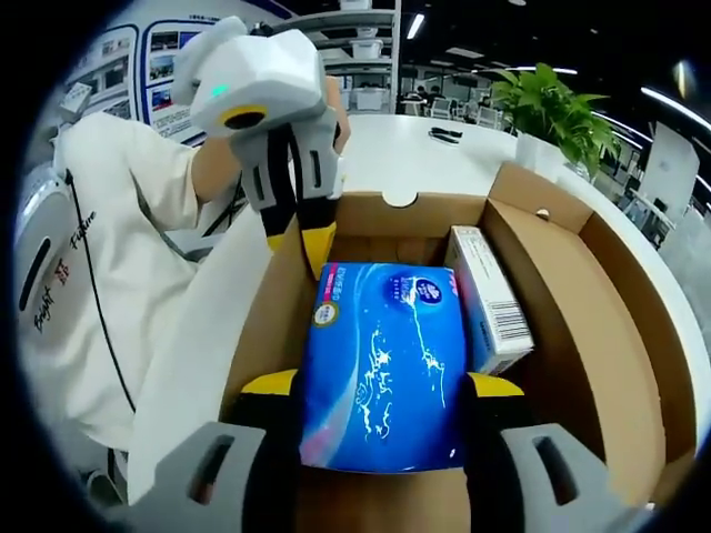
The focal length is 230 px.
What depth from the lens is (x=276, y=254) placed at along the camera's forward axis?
5.23 inches

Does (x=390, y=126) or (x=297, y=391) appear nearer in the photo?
(x=297, y=391)

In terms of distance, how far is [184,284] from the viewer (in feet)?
0.782

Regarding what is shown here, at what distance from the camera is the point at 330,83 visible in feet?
0.424

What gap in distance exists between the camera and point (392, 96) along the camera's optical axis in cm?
168.7

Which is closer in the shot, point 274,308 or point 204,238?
point 274,308

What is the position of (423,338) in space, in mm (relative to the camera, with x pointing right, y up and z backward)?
(27, -37, -123)

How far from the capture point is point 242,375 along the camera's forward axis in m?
0.086

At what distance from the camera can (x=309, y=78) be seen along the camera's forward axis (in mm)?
86

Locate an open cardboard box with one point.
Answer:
[578, 300]

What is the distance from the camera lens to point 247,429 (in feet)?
0.179

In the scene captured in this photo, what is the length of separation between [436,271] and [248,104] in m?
0.154

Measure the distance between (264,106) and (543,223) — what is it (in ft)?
0.783

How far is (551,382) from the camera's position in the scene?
0.291ft

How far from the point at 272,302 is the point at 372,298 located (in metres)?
0.060

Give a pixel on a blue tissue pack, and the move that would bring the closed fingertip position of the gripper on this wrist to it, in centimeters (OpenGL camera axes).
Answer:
(383, 361), offset (-0.6, 0.9, 1.5)

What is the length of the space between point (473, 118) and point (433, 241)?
17.257ft

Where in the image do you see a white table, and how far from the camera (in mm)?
(411,154), 562 mm

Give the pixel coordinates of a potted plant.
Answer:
(550, 110)

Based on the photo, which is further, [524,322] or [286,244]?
[286,244]

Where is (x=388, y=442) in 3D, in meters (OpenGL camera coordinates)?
(0.006, -0.076, -0.083)

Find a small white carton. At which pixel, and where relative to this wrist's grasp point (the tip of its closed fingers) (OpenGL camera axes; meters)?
(487,298), offset (0.060, 0.038, -0.008)
